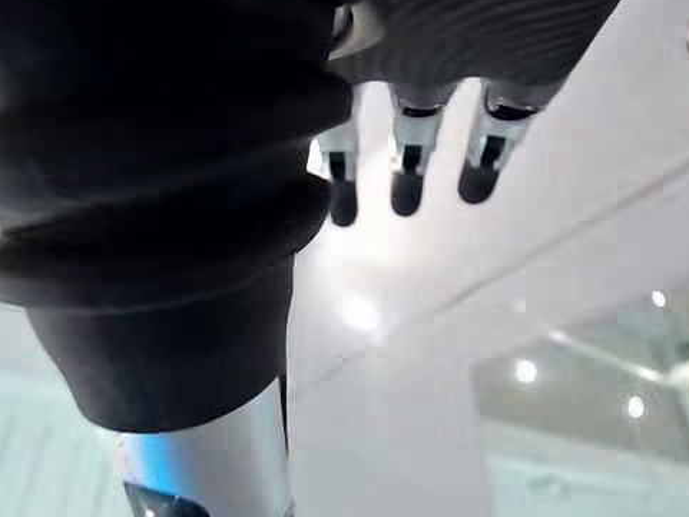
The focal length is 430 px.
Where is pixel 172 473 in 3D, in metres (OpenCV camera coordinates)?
(-0.032, 0.040, 0.083)

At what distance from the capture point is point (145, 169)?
4.9cm

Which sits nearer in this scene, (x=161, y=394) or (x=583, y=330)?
(x=161, y=394)

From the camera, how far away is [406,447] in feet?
3.51

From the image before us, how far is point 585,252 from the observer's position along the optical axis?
2.753 feet

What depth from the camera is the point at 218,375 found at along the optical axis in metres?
0.07

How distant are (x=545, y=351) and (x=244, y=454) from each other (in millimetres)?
896

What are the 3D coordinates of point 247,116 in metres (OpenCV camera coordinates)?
(-0.011, -0.016, 0.051)

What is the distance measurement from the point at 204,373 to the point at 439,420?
41.06 inches

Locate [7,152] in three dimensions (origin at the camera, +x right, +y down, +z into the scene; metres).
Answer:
(-0.035, -0.011, 0.048)

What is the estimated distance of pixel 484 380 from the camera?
3.119 ft

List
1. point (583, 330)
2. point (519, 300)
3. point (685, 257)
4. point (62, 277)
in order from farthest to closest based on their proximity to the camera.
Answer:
1. point (519, 300)
2. point (583, 330)
3. point (685, 257)
4. point (62, 277)

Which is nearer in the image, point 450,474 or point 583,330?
point 583,330

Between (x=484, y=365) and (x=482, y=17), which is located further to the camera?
(x=484, y=365)

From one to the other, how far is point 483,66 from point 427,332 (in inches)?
43.22

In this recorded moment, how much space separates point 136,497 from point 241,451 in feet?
0.08

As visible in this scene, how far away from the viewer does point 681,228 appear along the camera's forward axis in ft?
2.30

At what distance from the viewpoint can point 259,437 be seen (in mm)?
87

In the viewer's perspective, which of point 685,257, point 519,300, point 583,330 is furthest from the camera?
point 519,300

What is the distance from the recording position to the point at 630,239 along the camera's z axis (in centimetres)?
77.1

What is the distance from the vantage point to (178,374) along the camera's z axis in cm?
7.2
